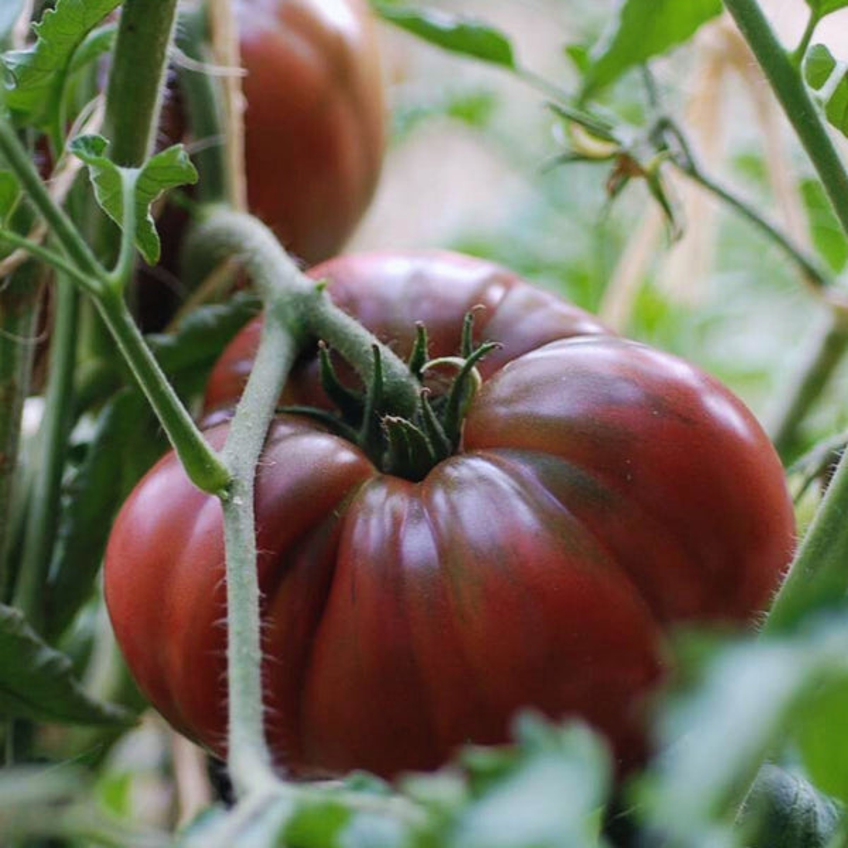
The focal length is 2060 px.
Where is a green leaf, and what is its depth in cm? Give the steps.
Pixel: (98, 502)
Edge pixels: (50, 635), (137, 395)
Size in the image = √((137 − 50)² + (635 − 395)²) = 255 px
Real size ≈ 4.7 cm
Distance from the camera = focal length × real size / size in the image = 2060 × 4.7 / 255 = 38.0 cm
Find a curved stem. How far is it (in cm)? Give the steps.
Pixel: (48, 461)
Edge pixels: (31, 622), (71, 286)
Size in the image = √((71 − 31)² + (622 − 286)²) = 338 px
Real size ≈ 6.1 cm
Distance from the camera = focal length × real size / size in the image = 2060 × 6.1 / 338 = 37.2 cm
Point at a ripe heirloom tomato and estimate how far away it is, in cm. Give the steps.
Pixel: (462, 542)
Edge pixels: (118, 638), (773, 451)
Size in the image = √((773 − 118)² + (638 − 451)²) = 681 px
Real size ≈ 10.1 cm
Distance from the camera = focal length × real size / size in the image = 2060 × 10.1 / 681 = 30.6 cm
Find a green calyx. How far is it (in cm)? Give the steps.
Pixel: (393, 428)
Edge pixels: (286, 411), (481, 380)
Size in the image = √((481 − 286)² + (411 − 380)²) = 197 px
Real size ≈ 3.1 cm
Distance from the camera = focal length × real size / size in the image = 2060 × 3.1 / 197 = 32.4 cm
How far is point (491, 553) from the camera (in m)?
0.30
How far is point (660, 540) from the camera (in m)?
0.30
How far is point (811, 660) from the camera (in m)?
0.20
